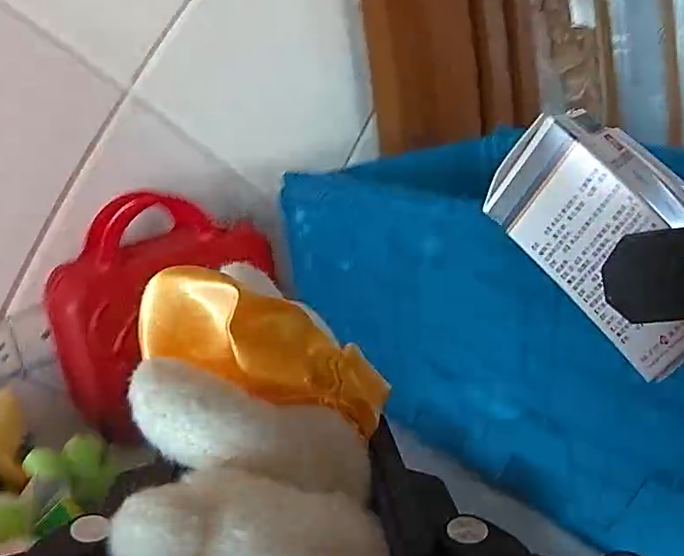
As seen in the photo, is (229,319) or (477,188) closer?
(229,319)

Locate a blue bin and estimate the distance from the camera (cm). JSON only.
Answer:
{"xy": [524, 361], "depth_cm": 39.1}

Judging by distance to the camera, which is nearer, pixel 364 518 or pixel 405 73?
pixel 364 518

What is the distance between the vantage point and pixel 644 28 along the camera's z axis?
1318 mm

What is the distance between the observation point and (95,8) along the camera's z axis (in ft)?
2.057

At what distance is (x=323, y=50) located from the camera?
92.1 cm

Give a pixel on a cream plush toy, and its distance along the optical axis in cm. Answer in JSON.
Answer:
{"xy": [253, 539], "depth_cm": 7.2}

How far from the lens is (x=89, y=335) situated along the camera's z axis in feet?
1.863

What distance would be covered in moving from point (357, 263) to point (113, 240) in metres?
0.289

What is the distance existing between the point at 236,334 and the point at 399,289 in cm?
40.0

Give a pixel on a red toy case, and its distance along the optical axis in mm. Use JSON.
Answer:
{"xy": [117, 299], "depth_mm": 581}

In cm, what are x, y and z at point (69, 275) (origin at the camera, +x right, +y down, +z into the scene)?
(-31.6, -0.4, 57.7)

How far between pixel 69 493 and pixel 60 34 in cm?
57.4

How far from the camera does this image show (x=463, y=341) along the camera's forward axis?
17.34 inches

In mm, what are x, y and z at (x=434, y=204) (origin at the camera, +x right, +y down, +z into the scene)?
(76, -59, 437)

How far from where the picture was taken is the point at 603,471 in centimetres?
35.2

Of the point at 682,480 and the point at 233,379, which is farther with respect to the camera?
the point at 682,480

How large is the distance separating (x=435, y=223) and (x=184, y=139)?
487mm

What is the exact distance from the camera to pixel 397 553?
0.263ft

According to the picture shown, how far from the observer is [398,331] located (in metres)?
0.511
